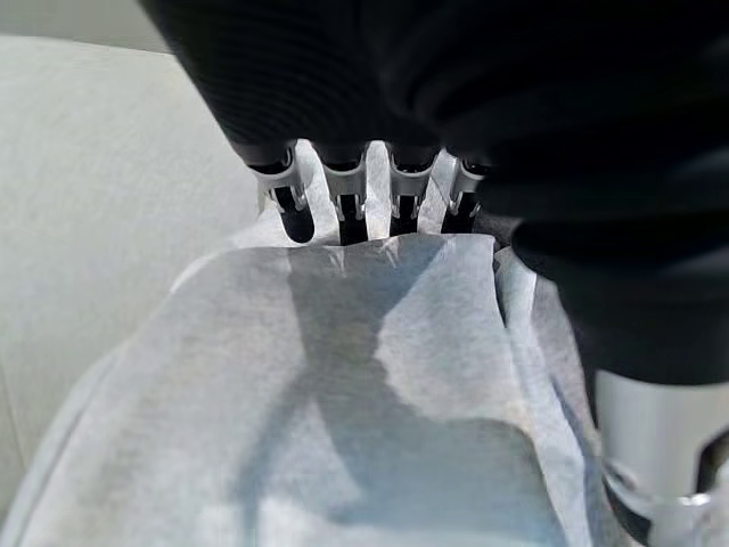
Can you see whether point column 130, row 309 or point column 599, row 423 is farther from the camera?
point column 130, row 309
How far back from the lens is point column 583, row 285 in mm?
57 mm
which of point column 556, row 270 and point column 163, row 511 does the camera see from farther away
point column 163, row 511
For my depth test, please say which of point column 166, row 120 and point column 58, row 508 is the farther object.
point column 166, row 120
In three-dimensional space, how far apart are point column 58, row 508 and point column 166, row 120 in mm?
245 mm
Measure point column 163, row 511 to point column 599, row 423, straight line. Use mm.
123 mm
